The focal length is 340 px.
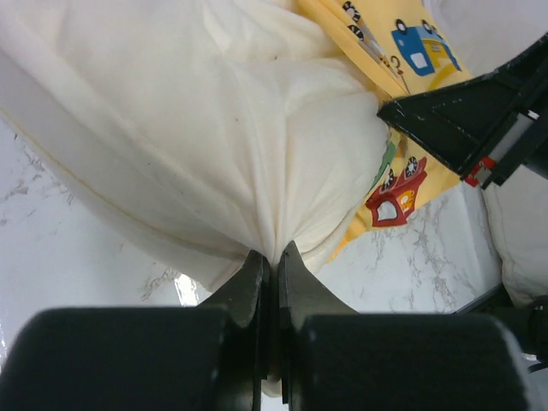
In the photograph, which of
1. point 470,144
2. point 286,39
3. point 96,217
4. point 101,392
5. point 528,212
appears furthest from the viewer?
point 528,212

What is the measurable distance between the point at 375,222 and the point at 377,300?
0.17 m

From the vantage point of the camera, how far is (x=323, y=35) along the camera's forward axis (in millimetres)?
281

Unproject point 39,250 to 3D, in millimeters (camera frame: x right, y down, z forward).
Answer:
(-164, 30, 228)

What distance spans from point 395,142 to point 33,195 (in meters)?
0.27

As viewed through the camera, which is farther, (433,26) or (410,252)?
(410,252)

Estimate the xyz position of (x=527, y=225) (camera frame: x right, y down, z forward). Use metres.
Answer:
(0.370, 0.028, 0.493)

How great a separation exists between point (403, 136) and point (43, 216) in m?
0.28

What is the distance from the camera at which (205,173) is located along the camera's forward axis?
173 mm

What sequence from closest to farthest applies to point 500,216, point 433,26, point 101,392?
point 101,392, point 433,26, point 500,216

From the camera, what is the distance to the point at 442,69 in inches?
13.02

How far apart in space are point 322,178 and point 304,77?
0.09m

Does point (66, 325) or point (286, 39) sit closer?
point (66, 325)

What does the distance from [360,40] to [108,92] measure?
202mm

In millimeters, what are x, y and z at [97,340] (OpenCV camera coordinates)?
(-20, 15, 36)

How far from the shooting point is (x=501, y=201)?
52.7cm

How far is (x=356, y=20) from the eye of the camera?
11.28 inches

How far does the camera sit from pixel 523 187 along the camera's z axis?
489mm

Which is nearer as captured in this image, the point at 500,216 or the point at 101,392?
the point at 101,392

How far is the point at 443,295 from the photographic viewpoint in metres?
0.47

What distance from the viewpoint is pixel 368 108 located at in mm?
266

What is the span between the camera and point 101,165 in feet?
0.63

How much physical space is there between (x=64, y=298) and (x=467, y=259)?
0.53m
